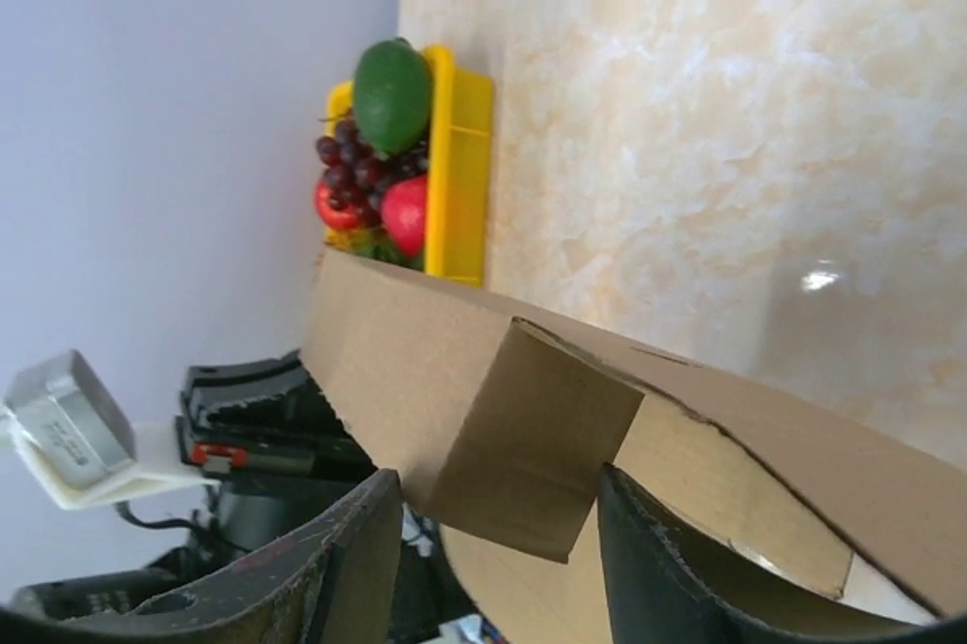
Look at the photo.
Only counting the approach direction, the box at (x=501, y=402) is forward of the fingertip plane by 0.4 in.
